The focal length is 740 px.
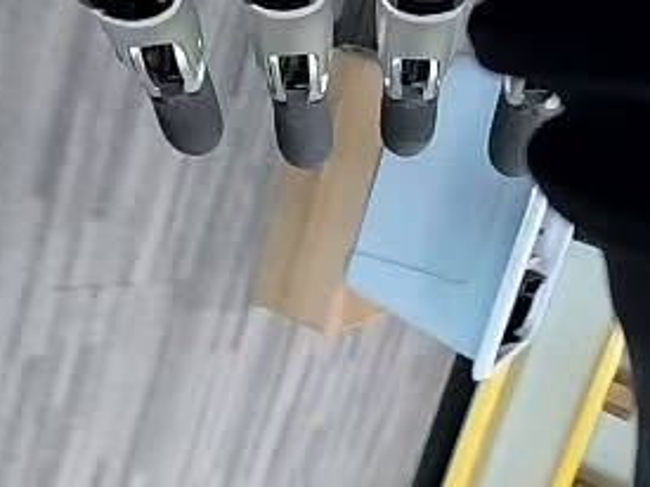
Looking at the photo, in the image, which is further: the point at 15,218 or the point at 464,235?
the point at 464,235

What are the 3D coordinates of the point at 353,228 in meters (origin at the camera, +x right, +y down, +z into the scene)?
(0.043, -0.022, 1.100)

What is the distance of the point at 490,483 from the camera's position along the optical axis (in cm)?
257.2

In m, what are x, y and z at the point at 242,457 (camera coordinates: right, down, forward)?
(-0.151, 0.392, 1.325)

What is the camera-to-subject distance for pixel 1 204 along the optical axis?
0.73 m

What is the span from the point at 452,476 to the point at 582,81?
256.3 cm

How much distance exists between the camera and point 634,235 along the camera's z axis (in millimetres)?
60

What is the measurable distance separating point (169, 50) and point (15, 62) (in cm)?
61.1

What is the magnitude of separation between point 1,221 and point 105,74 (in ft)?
0.61

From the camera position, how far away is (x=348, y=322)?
1166mm

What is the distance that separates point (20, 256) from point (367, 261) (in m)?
0.50

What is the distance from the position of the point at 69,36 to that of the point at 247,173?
369 millimetres

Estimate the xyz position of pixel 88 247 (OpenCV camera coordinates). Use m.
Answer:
(-0.270, 0.005, 0.852)

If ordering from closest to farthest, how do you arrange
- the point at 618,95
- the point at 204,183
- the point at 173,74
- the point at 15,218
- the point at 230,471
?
the point at 618,95 < the point at 173,74 < the point at 15,218 < the point at 204,183 < the point at 230,471

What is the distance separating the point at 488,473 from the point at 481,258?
180.4cm

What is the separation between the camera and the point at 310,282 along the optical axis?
113.2 centimetres

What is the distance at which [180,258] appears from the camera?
999 millimetres

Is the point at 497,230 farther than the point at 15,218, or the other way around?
the point at 497,230

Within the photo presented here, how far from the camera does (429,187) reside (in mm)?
1045

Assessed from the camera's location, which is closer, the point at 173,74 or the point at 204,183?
the point at 173,74

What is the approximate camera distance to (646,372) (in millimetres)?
65

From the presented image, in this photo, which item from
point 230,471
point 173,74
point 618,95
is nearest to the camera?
point 618,95

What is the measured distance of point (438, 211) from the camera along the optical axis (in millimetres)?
1039
